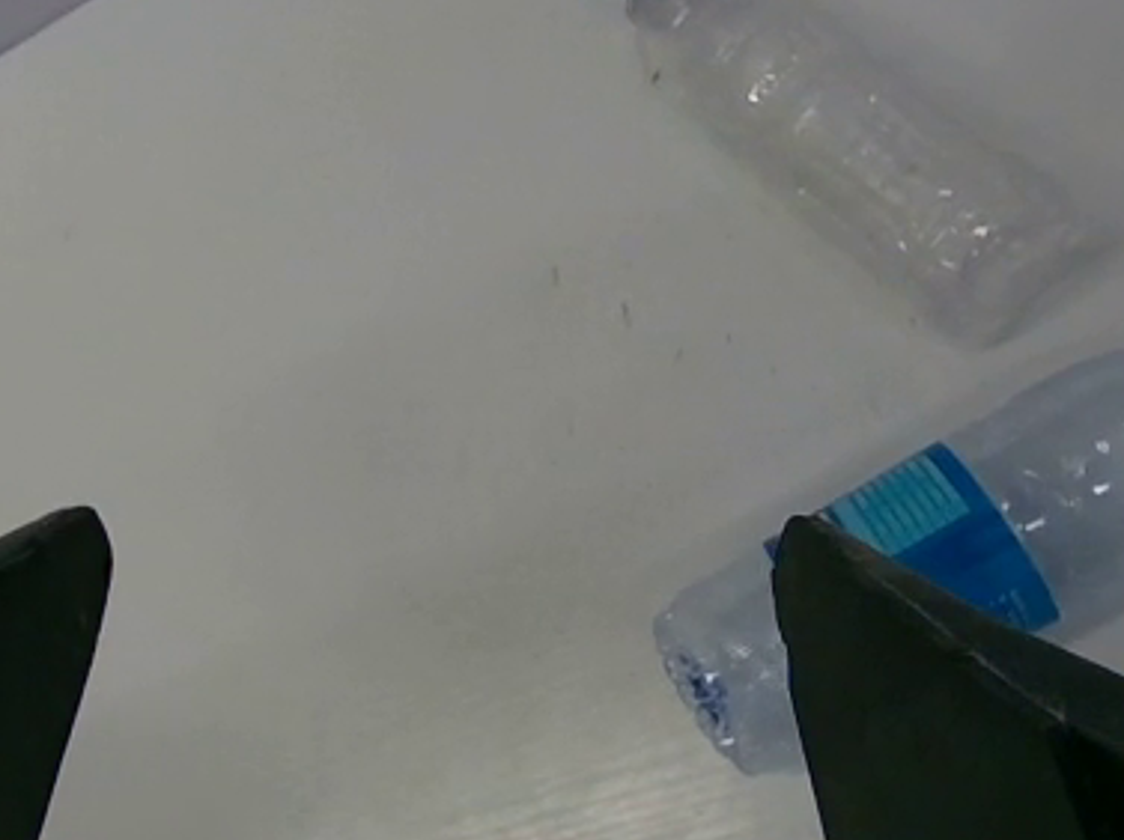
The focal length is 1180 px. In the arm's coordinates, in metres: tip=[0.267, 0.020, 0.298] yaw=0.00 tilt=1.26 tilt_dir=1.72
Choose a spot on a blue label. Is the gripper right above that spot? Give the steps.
Blue label: pixel (925, 513)
Going straight down, the gripper lands at: (822, 719)
Offset right in the image ≈ 0.044 m
Offset up in the image ≈ 0.052 m
Image right, in the arm's axes = (cos(yaw), sin(yaw)) = (cos(0.00), sin(0.00)) = (1.000, 0.000)
Image up, in the arm's axes = (-sin(yaw), cos(yaw)) = (0.000, 1.000)
Move = offset right × image right + offset up × image up = 0.044 × (1.000, 0.000) + 0.052 × (0.000, 1.000) = (0.044, 0.052) m
Target = tip + move = (0.267, 0.020) + (0.044, 0.052) = (0.311, 0.072) m
Length of the move = √(0.044² + 0.052²) = 0.068 m
Lined up (within 0.02 m)? 0.068 ≥ 0.02, so no
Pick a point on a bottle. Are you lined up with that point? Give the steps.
Bottle: pixel (946, 215)
Going straight down, the gripper lands at: (822, 719)
Offset right in the image ≈ 0.061 m
Offset up in the image ≈ 0.170 m
Image right, in the arm's axes = (cos(yaw), sin(yaw)) = (cos(0.00), sin(0.00)) = (1.000, 0.000)
Image up, in the arm's axes = (-sin(yaw), cos(yaw)) = (0.000, 1.000)
Move = offset right × image right + offset up × image up = 0.061 × (1.000, 0.000) + 0.170 × (0.000, 1.000) = (0.061, 0.170) m
Target = tip + move = (0.267, 0.020) + (0.061, 0.170) = (0.328, 0.190) m
Length of the move = √(0.061² + 0.170²) = 0.181 m
Lined up (within 0.02 m)? 0.181 ≥ 0.02, so no
